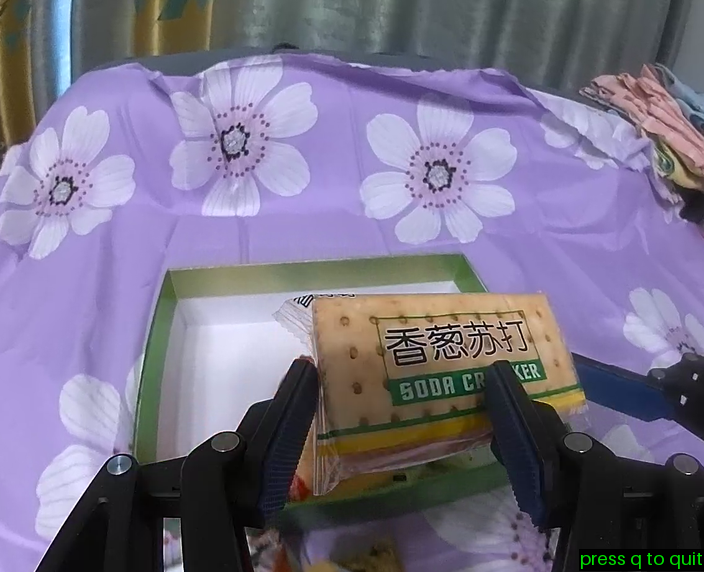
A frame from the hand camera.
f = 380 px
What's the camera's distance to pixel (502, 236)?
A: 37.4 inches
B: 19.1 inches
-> B
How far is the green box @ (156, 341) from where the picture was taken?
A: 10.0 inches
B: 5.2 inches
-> A
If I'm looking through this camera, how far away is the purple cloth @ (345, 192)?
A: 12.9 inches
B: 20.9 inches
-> B
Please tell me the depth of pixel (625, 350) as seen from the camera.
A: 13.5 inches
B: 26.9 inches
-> A
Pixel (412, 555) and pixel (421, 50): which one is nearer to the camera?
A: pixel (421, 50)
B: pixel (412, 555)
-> B
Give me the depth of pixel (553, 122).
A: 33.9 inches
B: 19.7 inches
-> B
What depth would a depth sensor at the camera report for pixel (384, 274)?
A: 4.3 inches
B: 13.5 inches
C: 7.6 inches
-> B
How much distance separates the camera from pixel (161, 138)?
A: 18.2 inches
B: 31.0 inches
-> A
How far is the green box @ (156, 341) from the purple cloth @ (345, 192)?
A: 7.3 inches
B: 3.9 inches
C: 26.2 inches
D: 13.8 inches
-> D
